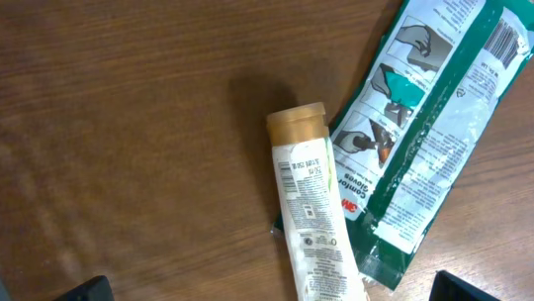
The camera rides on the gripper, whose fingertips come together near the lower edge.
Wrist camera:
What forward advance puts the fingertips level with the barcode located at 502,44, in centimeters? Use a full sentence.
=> For the fingertips to be even with the barcode located at 502,44, the arm must advance 25.0 cm.
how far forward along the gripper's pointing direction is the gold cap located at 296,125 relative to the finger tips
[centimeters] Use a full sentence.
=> Along where the gripper points, the separation between its tips and the gold cap located at 296,125 is 16.3 cm.
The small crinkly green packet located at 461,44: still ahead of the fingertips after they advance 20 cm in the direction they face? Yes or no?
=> Yes.
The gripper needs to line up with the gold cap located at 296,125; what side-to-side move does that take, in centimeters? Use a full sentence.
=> The off-center distance of the gold cap located at 296,125 from the gripper centerline is 1.7 cm to the right.
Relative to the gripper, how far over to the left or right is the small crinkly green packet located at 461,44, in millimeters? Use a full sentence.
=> Relative to the jaws, the side-to-side position of the small crinkly green packet located at 461,44 is 170 mm to the right.
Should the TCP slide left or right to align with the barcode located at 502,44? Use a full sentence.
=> The side of the gripper that the barcode located at 502,44 is on is the right.
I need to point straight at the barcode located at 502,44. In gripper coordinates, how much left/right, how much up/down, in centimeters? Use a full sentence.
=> To center the barcode located at 502,44 on the tool axis, the gripper moves 21.2 cm to the right and 5.5 cm up.
